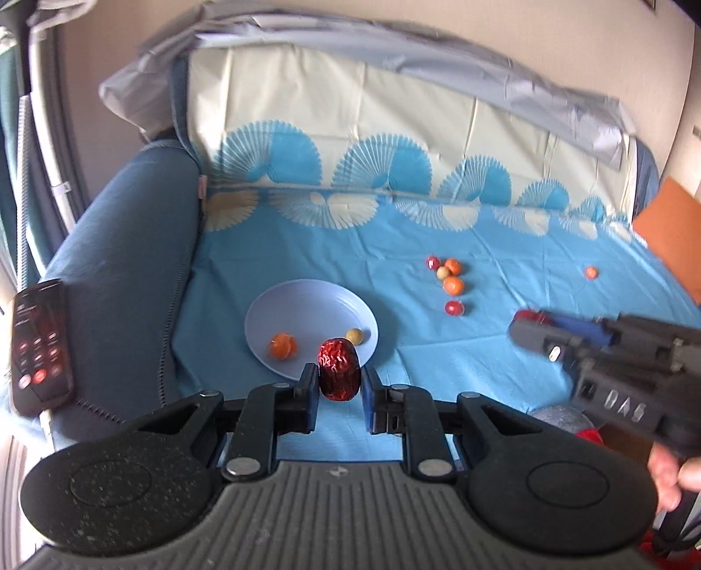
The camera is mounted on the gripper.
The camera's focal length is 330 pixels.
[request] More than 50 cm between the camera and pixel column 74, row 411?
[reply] No
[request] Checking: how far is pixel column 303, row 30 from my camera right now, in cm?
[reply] I'd say 55.8 cm.
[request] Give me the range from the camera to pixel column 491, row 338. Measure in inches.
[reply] Close to 21.3 in.
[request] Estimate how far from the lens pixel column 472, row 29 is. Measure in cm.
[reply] I'd say 69.5 cm.
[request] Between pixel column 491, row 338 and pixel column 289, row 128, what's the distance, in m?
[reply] About 0.623 m, straight-line.
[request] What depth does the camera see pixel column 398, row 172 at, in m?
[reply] About 0.802 m.
